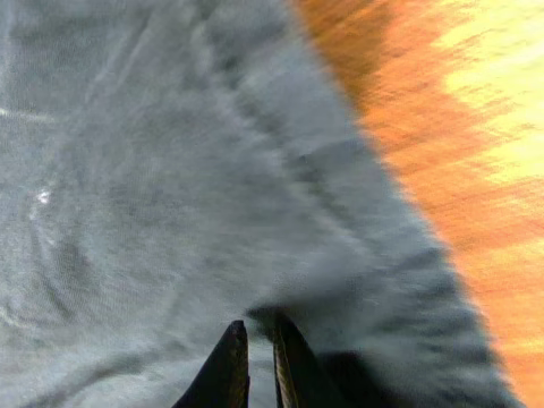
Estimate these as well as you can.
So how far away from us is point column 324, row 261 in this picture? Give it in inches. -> 3.4 in
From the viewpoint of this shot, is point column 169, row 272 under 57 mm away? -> no
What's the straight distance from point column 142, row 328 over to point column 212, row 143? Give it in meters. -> 0.076 m
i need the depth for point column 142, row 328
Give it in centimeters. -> 12.1 cm
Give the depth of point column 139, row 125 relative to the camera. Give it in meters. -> 0.081 m
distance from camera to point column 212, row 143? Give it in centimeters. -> 7.8 cm
